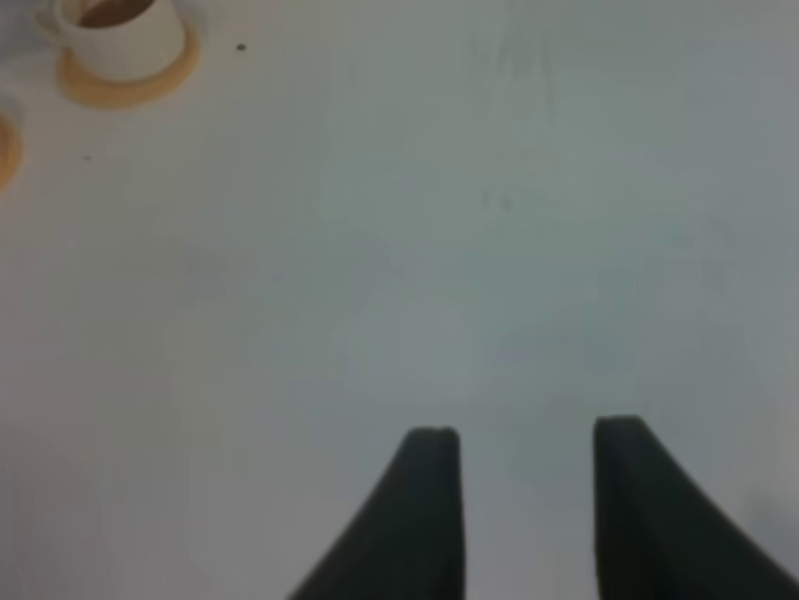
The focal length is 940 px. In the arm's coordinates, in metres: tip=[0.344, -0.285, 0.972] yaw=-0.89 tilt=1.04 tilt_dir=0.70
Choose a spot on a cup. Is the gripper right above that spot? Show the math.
Cup: pixel (135, 49)
Where the gripper would land: below the image
Offset right in the image ≈ -0.185 m
Offset up in the image ≈ 0.318 m
Image right, in the arm's axes = (cos(yaw), sin(yaw)) = (cos(-0.89), sin(-0.89)) = (0.629, -0.777)
Image up, in the arm's axes = (-sin(yaw), cos(yaw)) = (0.777, 0.629)
Move = offset right · image right + offset up · image up = -0.185 · (0.629, -0.777) + 0.318 · (0.777, 0.629) = (0.131, 0.344) m
Target = tip + move = (0.344, -0.285) + (0.131, 0.344) = (0.475, 0.059) m
Distance to move = √(0.131² + 0.344²) = 0.368 m
Lined up (within 0.02 m)? 0.368 ≥ 0.02, so no
